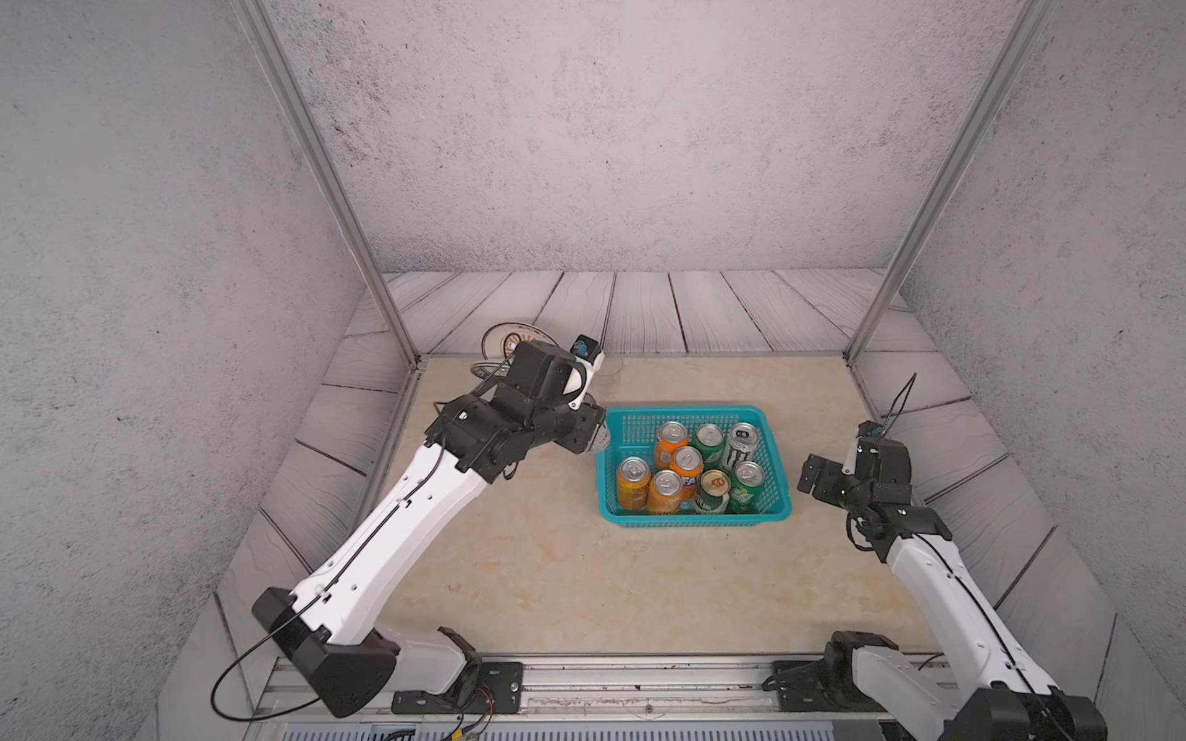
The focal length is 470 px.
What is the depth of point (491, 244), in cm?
102.6
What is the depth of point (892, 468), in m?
0.621
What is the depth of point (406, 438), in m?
1.080
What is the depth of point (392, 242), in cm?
102.4
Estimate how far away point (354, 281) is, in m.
1.026
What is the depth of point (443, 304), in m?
1.152
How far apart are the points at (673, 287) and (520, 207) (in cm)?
38.9
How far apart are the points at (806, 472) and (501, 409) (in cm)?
53.0
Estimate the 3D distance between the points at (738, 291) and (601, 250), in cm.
34.7
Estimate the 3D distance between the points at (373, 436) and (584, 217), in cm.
69.6
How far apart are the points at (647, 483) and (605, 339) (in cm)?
48.4
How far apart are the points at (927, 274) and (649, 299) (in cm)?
59.6
